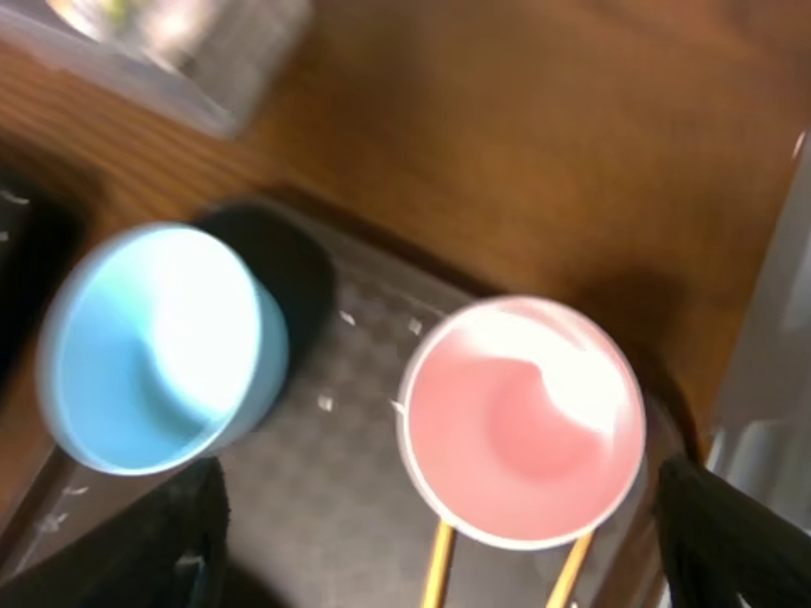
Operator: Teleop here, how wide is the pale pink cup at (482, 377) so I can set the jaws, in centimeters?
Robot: My estimate is 7.6 centimeters.
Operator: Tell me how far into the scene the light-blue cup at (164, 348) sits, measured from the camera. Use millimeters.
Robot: The camera is 308 millimeters from the light-blue cup at (164, 348).
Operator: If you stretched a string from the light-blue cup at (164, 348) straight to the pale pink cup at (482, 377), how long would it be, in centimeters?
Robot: Roughly 20.2 centimeters.
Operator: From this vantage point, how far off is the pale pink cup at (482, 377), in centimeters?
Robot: 20.2 centimeters or so.
